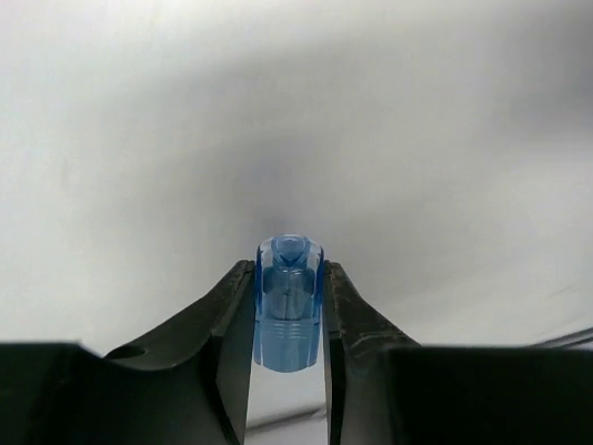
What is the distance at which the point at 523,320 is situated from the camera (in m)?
0.291

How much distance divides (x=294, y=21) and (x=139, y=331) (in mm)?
186

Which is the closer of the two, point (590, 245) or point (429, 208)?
point (429, 208)

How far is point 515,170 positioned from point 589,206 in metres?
0.060

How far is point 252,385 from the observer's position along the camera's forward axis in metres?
0.284

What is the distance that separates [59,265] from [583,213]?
0.298m

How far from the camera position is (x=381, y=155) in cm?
22.2

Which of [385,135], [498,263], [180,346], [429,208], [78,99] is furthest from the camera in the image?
[498,263]

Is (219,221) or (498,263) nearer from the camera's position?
(219,221)

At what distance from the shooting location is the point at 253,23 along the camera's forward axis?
0.612 ft

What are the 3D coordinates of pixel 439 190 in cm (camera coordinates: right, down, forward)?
(7.8, -1.8, 23.6)

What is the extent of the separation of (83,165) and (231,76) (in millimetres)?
81

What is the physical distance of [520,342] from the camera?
0.986ft

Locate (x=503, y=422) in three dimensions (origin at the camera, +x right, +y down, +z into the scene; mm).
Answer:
(14, 14, 30)

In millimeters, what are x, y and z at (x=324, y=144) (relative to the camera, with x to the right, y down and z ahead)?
(14, -38, 215)

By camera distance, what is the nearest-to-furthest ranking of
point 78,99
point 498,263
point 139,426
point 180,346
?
1. point 139,426
2. point 180,346
3. point 78,99
4. point 498,263

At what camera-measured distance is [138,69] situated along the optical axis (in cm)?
18.9

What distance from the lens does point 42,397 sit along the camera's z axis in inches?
1.33

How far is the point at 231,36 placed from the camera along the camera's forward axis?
0.188 m

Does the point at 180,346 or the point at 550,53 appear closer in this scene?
the point at 180,346

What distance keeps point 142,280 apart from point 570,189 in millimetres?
247

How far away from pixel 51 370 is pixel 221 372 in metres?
0.050

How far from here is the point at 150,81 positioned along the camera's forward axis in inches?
7.55
